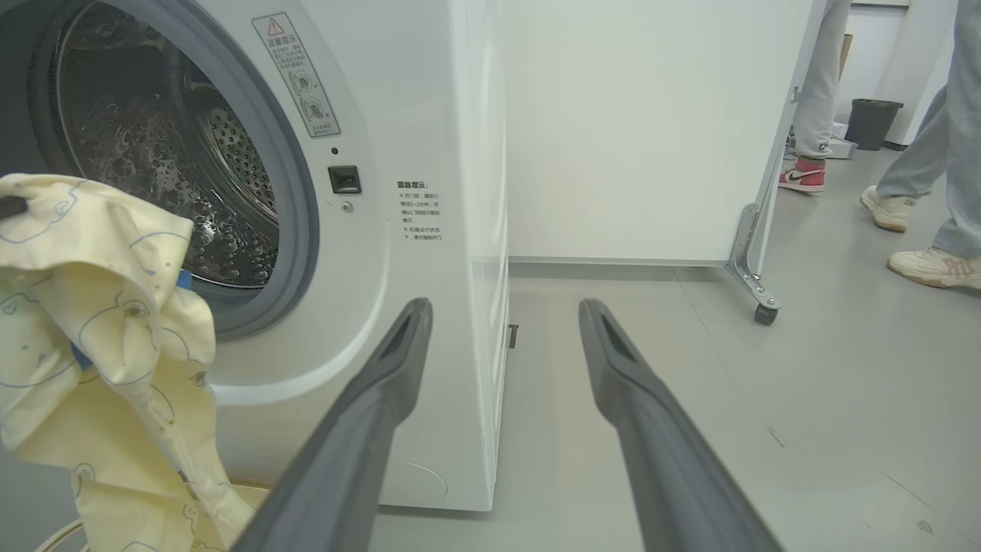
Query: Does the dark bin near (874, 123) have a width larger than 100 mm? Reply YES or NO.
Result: YES
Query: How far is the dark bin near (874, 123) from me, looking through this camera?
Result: Around 215.5 cm.
